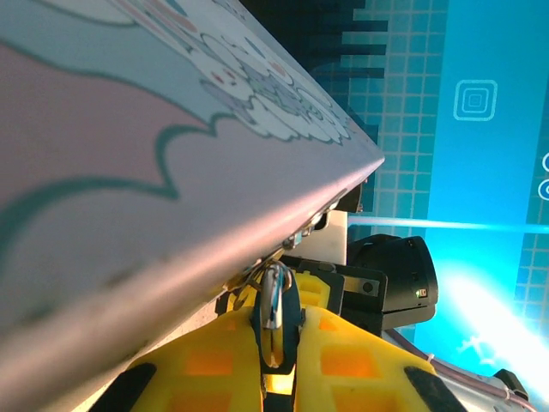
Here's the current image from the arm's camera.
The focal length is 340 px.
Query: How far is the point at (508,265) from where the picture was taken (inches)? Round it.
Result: around 26 inches
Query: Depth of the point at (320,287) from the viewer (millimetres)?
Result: around 170 millimetres
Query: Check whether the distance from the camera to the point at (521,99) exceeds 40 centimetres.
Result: yes
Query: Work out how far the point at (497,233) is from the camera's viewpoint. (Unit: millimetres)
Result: around 663 millimetres
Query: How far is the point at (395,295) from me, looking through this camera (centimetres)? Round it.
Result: around 26 centimetres
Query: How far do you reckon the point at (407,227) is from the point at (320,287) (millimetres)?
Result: around 570 millimetres
